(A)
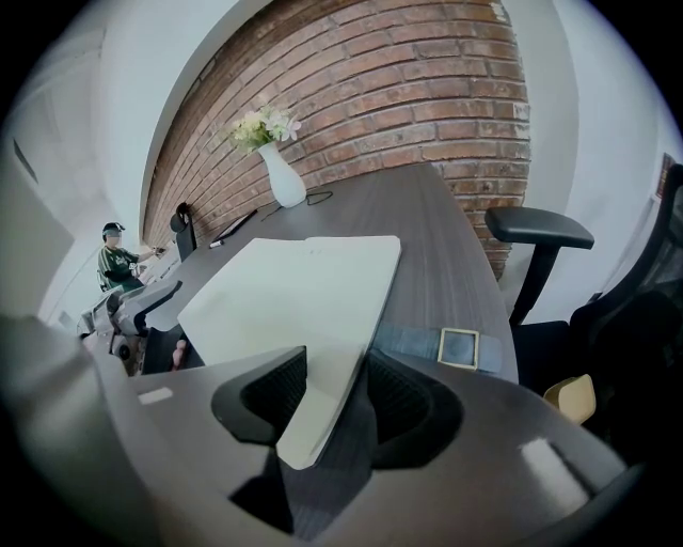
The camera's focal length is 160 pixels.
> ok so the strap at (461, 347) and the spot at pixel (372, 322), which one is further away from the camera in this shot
the spot at pixel (372, 322)
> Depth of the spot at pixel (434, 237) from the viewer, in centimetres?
It's about 17.2 centimeters away.
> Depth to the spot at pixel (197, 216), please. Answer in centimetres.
Depth: 93.4 centimeters.
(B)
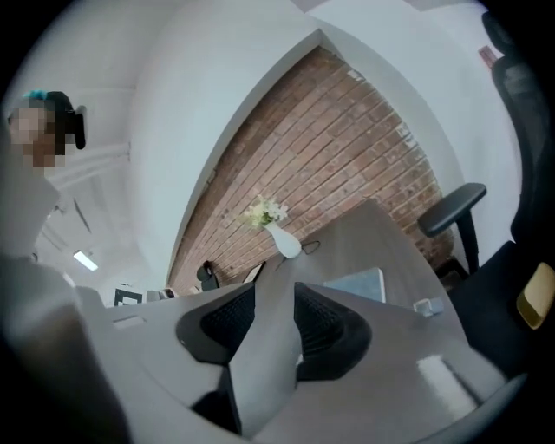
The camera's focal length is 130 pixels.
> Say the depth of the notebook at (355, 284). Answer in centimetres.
23.3 centimeters from the camera.
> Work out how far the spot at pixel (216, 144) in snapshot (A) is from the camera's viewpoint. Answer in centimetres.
Somewhere near 51.7 centimeters.
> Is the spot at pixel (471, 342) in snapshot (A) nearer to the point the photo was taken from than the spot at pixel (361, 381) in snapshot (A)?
yep
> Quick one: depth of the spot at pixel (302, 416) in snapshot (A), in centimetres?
Roughly 8.9 centimeters from the viewpoint.
